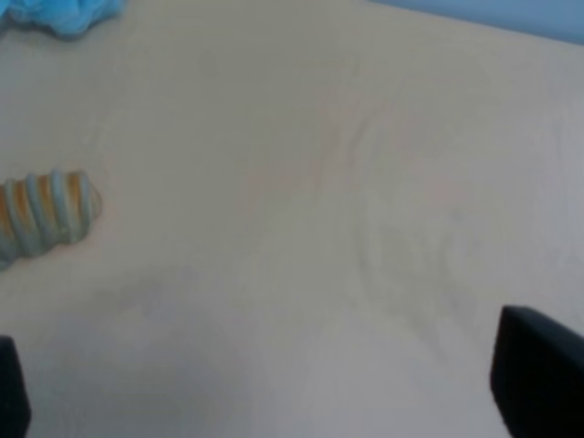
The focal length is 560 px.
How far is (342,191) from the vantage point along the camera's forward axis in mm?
467

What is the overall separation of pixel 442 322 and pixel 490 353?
0.038m

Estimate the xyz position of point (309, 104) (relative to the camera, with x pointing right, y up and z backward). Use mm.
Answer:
(12, 118, -524)

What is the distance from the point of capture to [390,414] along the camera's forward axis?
36.5 centimetres

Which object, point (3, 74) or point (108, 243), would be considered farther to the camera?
point (3, 74)

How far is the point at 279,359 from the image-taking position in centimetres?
38.3

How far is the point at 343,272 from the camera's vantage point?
0.424 m

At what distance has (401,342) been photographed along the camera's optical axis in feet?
1.291

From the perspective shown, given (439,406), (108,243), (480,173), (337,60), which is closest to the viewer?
(439,406)

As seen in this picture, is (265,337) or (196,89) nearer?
(265,337)

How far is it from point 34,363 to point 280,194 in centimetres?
21.8

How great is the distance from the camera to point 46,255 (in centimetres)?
42.1

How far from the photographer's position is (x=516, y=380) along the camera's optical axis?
0.109 m

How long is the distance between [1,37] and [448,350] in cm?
50.9

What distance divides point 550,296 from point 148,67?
1.338 ft

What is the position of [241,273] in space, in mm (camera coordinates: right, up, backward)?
(-42, -32, -420)

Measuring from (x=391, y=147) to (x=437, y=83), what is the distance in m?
0.099

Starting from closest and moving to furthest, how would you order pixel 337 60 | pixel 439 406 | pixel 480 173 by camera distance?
pixel 439 406 < pixel 480 173 < pixel 337 60

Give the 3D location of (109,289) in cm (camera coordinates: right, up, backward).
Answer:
(-13.6, -4.3, -40.8)

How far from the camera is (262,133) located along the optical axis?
500mm

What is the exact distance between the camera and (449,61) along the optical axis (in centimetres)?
56.5

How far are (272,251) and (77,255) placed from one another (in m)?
0.146

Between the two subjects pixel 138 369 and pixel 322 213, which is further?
pixel 322 213
